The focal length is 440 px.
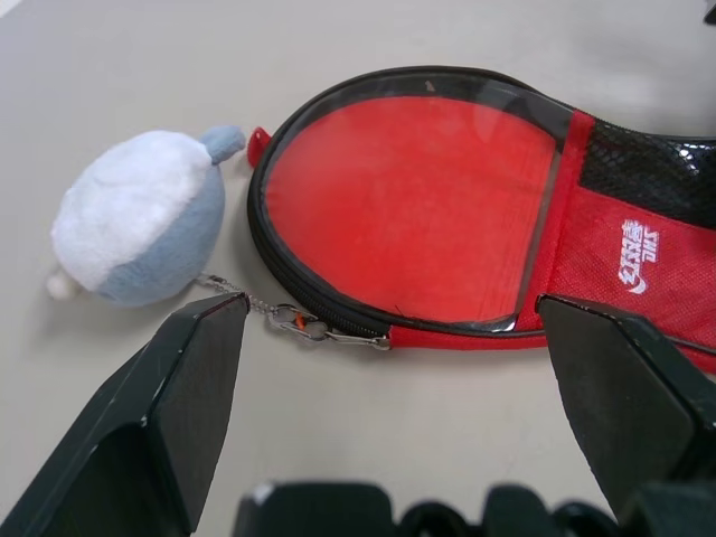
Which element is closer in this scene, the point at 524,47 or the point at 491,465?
the point at 491,465

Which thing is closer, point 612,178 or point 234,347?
point 234,347

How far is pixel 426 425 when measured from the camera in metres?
0.180

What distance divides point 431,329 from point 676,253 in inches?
4.90

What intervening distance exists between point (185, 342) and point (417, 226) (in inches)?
6.57

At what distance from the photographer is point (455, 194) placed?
0.767ft

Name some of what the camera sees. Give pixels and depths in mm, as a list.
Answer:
- round red paddle (414, 201): 231 mm

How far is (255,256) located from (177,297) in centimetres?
4.4

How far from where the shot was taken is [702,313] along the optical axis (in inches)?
7.40

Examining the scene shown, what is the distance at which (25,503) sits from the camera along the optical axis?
52 mm

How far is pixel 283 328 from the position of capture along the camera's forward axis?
20.9 centimetres

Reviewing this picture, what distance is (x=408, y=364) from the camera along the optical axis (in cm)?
19.6

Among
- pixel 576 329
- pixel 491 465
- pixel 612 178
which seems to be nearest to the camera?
pixel 576 329

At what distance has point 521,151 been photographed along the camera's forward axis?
0.246m

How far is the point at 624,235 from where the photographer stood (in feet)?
0.697

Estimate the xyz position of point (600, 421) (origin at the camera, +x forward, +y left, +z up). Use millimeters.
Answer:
(78, -43, -27)

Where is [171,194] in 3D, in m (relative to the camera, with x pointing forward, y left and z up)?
(0.186, 0.078, 0.032)

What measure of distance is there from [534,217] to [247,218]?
14.6 centimetres
